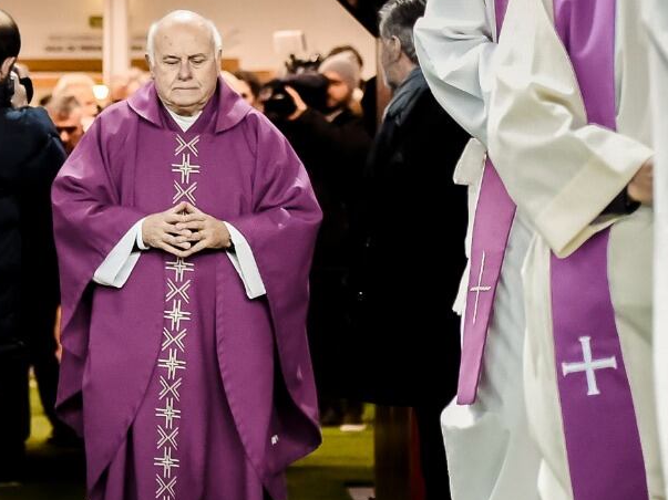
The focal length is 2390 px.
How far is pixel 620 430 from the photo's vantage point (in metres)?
4.57

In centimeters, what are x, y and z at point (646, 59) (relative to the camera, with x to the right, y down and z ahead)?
(59, -36, 461)

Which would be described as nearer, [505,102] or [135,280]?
[505,102]

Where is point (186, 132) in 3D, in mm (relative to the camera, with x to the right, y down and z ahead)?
(-498, -399, 8089)

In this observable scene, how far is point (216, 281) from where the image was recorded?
8.01 m

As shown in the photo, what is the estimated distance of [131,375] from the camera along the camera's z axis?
7953 mm

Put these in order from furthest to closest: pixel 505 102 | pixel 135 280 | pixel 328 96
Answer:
1. pixel 328 96
2. pixel 135 280
3. pixel 505 102

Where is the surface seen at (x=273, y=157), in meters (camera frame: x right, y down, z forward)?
(-0.21, -0.31, 8.14)

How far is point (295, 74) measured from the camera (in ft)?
37.5

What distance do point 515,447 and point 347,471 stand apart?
776 cm

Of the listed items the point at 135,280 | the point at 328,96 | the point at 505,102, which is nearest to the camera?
the point at 505,102

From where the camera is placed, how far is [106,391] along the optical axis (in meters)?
7.96

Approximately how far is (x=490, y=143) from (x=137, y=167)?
3533 mm

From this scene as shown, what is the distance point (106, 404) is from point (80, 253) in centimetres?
52

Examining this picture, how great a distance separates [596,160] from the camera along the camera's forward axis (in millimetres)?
4475

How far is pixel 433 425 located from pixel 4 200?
1.74 metres

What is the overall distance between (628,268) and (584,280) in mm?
91

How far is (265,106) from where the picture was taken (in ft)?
37.4

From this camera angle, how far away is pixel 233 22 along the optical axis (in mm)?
18330

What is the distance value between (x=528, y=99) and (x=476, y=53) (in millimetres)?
1428

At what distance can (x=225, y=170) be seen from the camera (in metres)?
8.09
